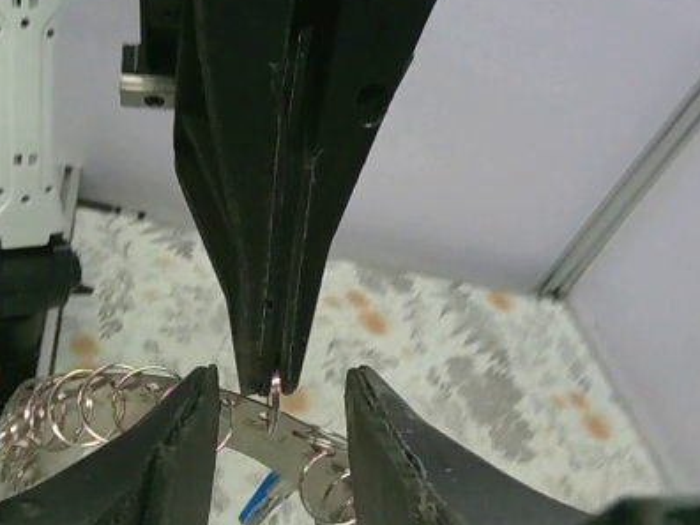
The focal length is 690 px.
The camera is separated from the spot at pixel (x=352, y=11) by 6 inches.
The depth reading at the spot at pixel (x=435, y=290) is 37 inches.
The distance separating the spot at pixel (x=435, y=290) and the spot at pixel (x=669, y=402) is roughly 13 inches.
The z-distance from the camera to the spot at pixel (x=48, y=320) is 25 inches.
